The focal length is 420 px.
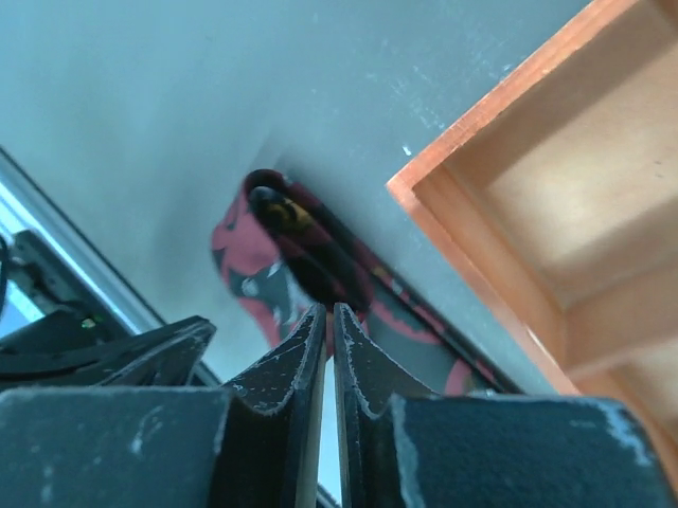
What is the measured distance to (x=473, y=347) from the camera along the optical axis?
203 mm

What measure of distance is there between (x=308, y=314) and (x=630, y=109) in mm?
126

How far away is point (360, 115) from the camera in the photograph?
0.182 m

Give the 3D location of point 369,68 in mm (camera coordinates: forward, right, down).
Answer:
(172, 13, -79)

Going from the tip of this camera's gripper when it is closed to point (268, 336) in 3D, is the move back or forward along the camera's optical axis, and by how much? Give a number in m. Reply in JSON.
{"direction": "forward", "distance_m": 0.033}

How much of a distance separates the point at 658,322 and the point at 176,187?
0.792ft

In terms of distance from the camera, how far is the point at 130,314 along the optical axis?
32.8cm

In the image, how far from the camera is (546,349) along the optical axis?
13.7 centimetres

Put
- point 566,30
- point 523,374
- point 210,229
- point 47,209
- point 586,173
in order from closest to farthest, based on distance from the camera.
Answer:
point 566,30 < point 586,173 < point 523,374 < point 210,229 < point 47,209

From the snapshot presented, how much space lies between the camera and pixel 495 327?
0.639ft

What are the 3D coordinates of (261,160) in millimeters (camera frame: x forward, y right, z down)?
(215, -40, -50)

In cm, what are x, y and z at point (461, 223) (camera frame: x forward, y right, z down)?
(14.7, 4.3, -1.2)

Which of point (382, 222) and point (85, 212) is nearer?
point (382, 222)

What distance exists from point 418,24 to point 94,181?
0.239 m

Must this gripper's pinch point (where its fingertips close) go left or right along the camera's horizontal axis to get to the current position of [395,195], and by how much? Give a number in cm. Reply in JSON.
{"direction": "right", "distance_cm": 2.2}

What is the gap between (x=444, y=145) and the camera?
0.125m

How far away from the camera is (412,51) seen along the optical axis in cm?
16.2

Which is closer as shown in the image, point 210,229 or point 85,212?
point 210,229

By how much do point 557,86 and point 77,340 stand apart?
35.2cm

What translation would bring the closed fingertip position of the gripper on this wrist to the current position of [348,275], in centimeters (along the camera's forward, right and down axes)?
(5.8, 0.8, -1.1)

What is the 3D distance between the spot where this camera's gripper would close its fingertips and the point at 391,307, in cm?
6.2

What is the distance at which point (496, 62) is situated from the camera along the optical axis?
5.96 inches

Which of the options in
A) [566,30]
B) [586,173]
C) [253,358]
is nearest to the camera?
[566,30]

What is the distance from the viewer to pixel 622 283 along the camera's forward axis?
157 mm

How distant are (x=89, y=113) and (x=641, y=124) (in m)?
0.289

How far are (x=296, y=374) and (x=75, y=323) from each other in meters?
0.313

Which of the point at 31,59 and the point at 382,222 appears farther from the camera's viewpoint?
the point at 31,59
